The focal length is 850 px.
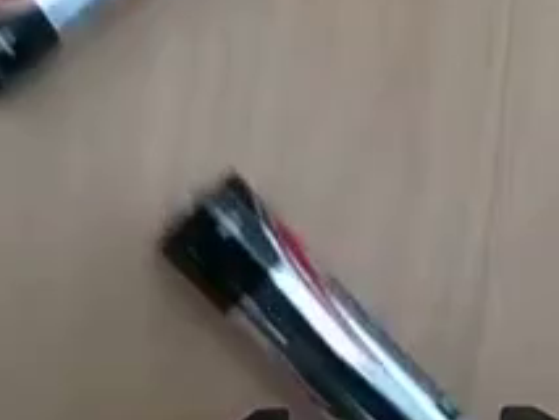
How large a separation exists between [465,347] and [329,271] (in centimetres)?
2.3

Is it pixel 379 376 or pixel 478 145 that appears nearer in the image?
pixel 379 376

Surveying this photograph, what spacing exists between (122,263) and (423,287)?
4.3 centimetres

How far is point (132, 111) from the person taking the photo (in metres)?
0.12

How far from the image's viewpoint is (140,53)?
0.397 feet

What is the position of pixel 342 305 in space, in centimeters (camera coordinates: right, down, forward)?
(0.8, 1.3, 11.1)

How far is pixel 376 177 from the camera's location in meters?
0.12

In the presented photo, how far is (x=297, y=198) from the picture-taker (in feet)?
0.40

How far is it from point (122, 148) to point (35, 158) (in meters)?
0.01

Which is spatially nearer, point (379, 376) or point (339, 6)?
point (379, 376)

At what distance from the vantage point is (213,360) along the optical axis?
116 millimetres

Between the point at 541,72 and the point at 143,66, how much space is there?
0.06 m

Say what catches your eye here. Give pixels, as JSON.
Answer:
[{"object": "red band", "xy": [295, 253]}]

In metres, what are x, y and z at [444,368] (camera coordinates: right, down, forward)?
(0.024, 0.023, 0.122)

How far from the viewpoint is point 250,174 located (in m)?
0.12

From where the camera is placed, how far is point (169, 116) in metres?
0.12

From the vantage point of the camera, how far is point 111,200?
4.60 inches
